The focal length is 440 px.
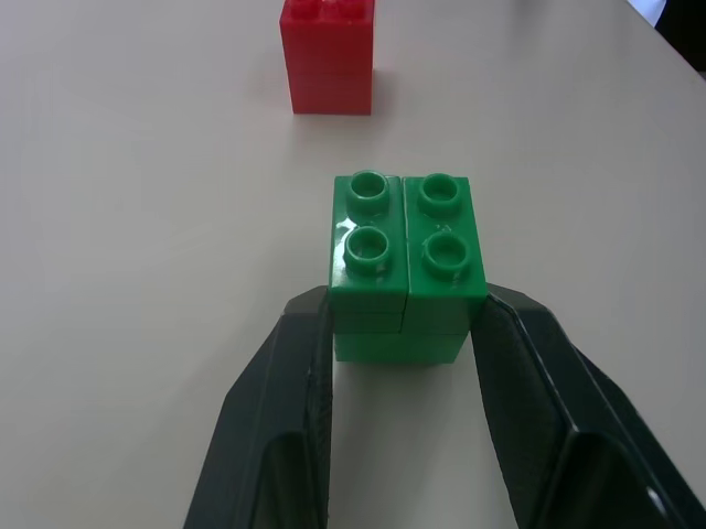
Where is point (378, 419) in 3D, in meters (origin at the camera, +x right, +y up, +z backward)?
(0.006, -0.036, -0.102)

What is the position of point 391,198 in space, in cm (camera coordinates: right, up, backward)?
(0.8, 1.5, -9.8)

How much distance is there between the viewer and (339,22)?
0.14 metres

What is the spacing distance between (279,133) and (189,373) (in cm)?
9.4

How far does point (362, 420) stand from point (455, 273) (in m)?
0.04

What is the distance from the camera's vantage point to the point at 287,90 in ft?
0.58

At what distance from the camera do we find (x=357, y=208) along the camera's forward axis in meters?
0.09

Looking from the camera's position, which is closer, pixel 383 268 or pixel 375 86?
pixel 383 268

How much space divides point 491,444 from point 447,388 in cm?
1.5

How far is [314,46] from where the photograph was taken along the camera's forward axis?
0.486 ft

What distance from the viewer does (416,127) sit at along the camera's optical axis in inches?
6.44

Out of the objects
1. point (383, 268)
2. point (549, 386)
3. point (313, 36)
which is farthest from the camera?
point (313, 36)

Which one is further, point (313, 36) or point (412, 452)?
point (313, 36)

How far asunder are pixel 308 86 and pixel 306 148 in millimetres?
23

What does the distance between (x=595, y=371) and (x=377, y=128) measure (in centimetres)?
12.4

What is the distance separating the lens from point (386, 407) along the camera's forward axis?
10.4 centimetres

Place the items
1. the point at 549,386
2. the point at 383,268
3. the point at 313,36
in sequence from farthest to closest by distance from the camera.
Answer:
the point at 313,36 > the point at 383,268 > the point at 549,386

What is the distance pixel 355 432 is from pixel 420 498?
0.02 meters

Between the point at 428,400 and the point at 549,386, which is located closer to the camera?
the point at 549,386

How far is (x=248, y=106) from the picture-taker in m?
0.17

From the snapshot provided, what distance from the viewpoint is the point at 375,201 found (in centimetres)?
9.2

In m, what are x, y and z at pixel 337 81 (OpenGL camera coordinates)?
(-0.006, 0.068, -0.159)

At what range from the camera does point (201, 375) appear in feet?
0.37
